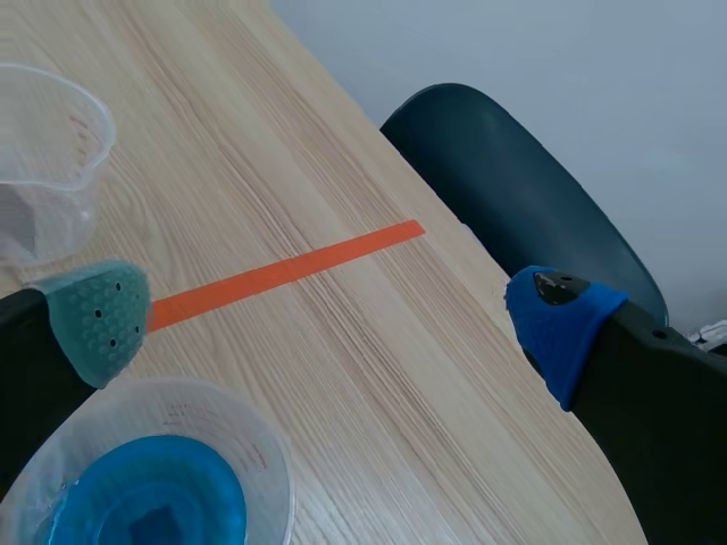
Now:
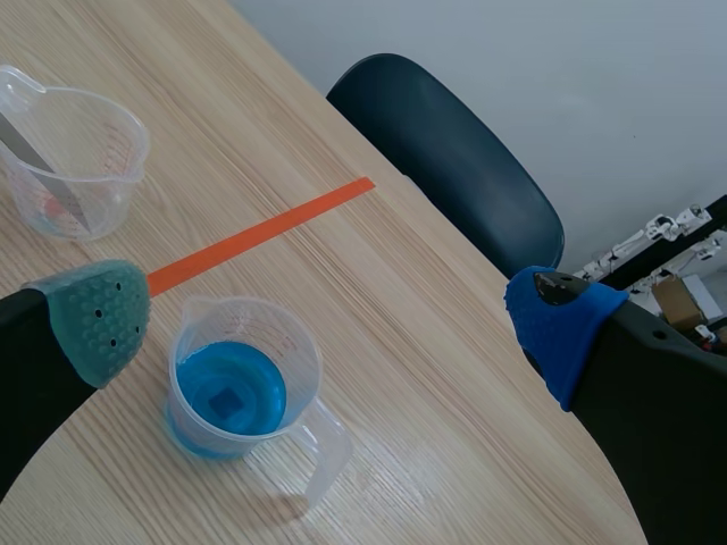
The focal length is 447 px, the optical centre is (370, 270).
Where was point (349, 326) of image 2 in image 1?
[366, 417]
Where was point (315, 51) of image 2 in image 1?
[378, 92]
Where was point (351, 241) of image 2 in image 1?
[385, 298]
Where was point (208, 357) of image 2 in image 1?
[140, 454]
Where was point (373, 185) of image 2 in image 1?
[422, 231]
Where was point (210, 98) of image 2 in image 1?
[239, 114]
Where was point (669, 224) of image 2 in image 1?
out of view
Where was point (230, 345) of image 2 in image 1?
[174, 441]
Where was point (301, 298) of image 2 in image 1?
[306, 370]
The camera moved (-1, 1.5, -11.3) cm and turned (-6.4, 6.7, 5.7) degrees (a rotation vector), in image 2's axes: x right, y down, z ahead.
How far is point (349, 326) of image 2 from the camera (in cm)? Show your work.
Match in image 1: (366, 417)
Lens distortion: small
Without the rotation = (366, 417) rotated by (6.4, -6.7, -5.7) degrees = (326, 366)
Disparity in y = 366 - 326 = 40 px
Pixels from centre = 366 - 270 = 96 px
Depth = (focal length × move down - pixels from centre × move ahead) / disparity = (447 × 1.5 - 96 × (-11.3)) / 40 = (670.5 - (-1084.8)) / 40 = 1755.3 / 40 = 43.9 cm
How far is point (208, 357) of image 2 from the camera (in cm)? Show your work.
Match in image 1: (140, 454)
Lens distortion: small
Without the rotation = (140, 454) rotated by (6.4, -6.7, -5.7) degrees = (99, 433)
Disparity in x = 99 - 208 = -109 px
Pixels from centre = 99 - 370 = -271 px
Depth = (focal length × move right - pixels from centre × move ahead) / disparity = (447 × (-1) - (-271) × (-11.3)) / (-109) = (-447 - 3062.3) / (-109) = -3509.3 / (-109) = 32.2 cm
